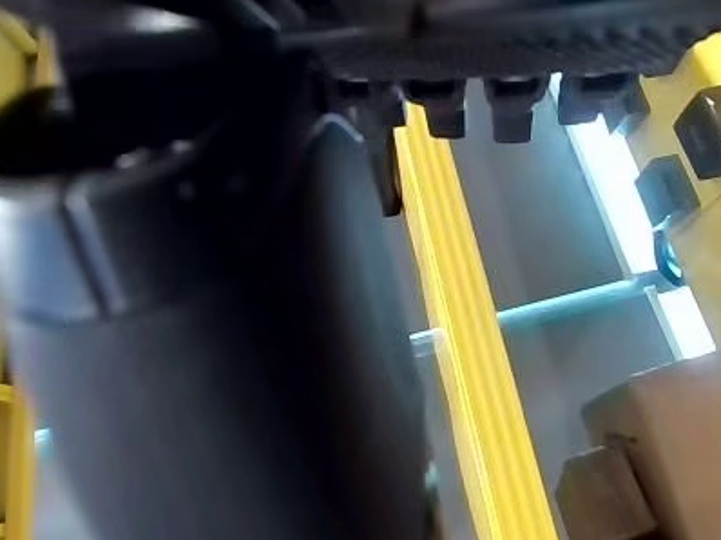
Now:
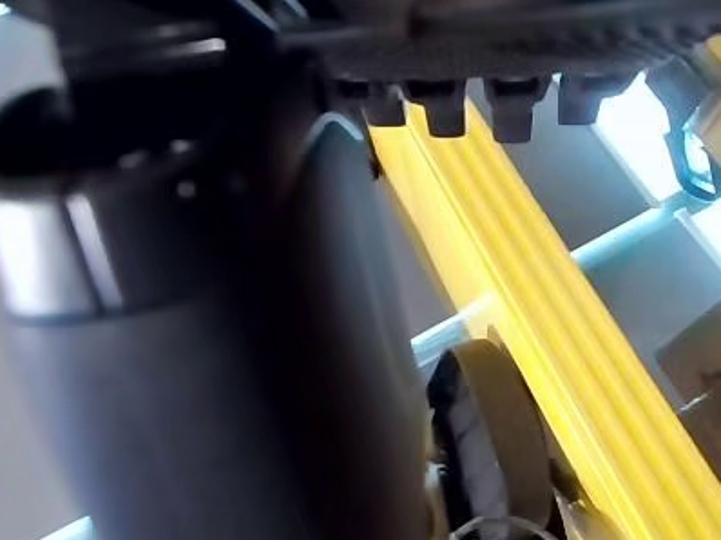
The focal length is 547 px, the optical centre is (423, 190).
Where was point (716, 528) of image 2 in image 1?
[535, 511]
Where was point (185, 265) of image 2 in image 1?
on the gripper
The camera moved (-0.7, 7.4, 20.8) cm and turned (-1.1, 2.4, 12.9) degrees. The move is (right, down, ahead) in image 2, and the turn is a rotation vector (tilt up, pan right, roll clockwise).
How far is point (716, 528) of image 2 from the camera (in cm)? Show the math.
In image 1: (535, 511)
Lens distortion: small
Corrected for the turn = (535, 511) rotated by (1.1, -2.4, -12.9) degrees = (576, 464)
Disparity in x = 576 - 716 = -140 px
Pixels from centre = 576 - 423 = 153 px
Depth = (focal length * move right - pixels from centre * move ahead) / disparity = (547 * (-0.7) - 153 * 20.8) / (-140) = (-382.9 - 3182.4) / (-140) = -3565.3 / (-140) = 25.5 cm
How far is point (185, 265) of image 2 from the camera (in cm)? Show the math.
In image 1: it moves with the camera, so can't triangulate
Estimated depth ~ 4.8 cm
